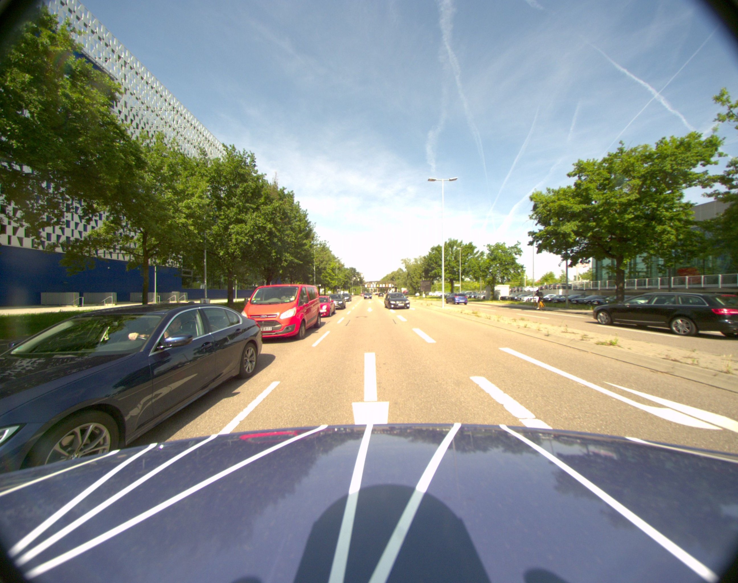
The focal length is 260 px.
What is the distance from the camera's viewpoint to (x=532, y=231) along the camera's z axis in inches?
841

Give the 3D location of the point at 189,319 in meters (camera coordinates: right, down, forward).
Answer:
(-2.57, 0.36, 3.68)

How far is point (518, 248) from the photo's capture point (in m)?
36.7

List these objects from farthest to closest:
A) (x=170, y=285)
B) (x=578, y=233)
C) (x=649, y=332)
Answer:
(x=170, y=285) > (x=578, y=233) > (x=649, y=332)

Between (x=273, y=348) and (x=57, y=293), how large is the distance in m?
29.3

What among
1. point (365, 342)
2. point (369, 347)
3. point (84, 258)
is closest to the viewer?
point (369, 347)

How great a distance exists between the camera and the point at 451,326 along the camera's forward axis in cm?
1183

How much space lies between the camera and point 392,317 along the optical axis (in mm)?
16711

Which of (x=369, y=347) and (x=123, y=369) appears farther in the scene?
(x=369, y=347)

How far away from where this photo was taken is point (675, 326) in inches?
341

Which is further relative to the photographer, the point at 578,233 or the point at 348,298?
the point at 348,298

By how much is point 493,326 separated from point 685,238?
49.9 feet

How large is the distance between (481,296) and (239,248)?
138 ft

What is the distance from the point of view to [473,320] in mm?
12621

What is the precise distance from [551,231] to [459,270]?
45335mm

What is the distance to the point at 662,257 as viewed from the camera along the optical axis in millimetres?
15906

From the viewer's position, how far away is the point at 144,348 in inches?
134

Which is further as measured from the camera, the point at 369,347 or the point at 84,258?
the point at 84,258

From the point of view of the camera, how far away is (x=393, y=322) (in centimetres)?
1394

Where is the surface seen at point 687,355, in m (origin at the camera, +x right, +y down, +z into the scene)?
(7.58, 1.46, 6.20)

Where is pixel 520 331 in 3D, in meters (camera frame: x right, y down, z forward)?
(5.03, 1.25, 8.70)

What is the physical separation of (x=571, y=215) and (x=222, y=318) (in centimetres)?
2530

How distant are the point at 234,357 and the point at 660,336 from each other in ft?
44.0
